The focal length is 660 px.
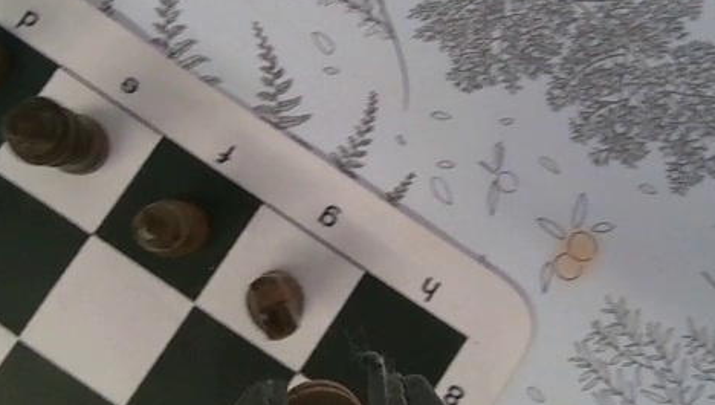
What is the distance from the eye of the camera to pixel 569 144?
0.696ft

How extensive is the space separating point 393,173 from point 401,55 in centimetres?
3.8

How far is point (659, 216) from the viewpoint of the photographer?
0.701ft

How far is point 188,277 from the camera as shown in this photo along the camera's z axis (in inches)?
7.69

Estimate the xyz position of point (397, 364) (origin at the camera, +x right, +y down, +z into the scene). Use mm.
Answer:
(12, 49, 200)

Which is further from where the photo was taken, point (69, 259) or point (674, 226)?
point (674, 226)

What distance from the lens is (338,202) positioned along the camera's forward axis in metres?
0.201

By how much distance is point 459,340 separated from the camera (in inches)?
7.99

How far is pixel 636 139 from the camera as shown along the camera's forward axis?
0.215 m

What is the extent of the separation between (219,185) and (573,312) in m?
0.117

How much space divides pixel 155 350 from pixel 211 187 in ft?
0.168

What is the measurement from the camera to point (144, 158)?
0.196 meters

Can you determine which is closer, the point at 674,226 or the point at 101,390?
the point at 101,390

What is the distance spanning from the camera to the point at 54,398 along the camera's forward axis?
18.9 centimetres

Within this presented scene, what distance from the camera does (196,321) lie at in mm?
195

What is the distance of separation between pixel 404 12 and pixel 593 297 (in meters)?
0.108

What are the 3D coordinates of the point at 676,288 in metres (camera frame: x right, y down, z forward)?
(0.101, 0.027, 0.212)

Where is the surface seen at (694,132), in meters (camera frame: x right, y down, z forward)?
(0.109, -0.023, 0.217)

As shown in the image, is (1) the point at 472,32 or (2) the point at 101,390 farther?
(1) the point at 472,32

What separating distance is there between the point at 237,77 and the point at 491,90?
0.264ft

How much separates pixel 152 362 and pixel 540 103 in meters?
0.145
